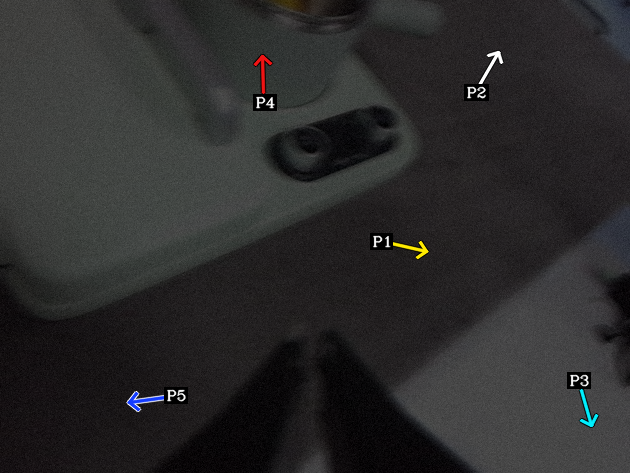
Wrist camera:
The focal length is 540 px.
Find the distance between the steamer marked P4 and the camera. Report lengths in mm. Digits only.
396
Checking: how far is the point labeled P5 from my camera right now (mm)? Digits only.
346
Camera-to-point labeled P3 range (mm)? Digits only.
464
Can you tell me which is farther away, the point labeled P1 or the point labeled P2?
point labeled P2
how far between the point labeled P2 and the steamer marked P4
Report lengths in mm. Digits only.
464
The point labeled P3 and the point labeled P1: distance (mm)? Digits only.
200
